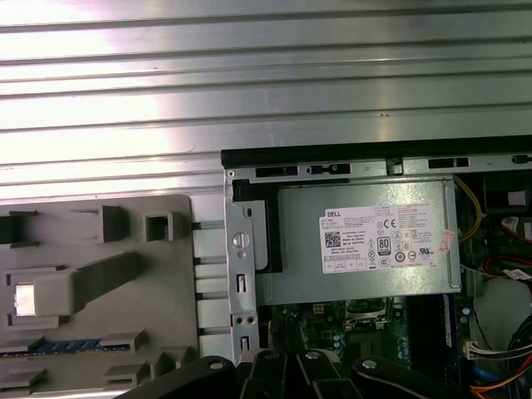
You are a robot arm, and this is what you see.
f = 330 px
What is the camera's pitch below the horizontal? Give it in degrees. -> 87°
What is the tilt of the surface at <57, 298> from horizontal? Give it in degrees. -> 1°
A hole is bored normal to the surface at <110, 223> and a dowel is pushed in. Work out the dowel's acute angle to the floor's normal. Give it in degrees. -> 86°
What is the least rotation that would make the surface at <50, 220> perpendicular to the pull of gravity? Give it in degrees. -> 1°
